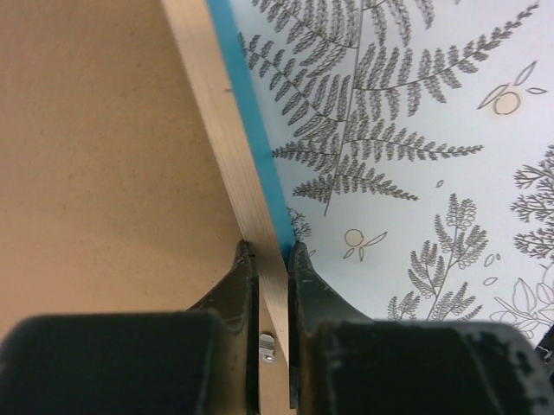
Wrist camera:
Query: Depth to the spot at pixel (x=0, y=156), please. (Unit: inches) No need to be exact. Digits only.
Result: 7
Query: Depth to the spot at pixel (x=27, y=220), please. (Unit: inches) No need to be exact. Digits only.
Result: 8
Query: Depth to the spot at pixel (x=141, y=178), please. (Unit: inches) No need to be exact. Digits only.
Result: 6
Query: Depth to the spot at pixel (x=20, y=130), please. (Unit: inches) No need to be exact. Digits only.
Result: 7
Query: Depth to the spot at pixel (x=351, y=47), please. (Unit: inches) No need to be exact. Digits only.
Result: 5
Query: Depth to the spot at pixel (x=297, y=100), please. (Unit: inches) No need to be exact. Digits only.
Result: 5
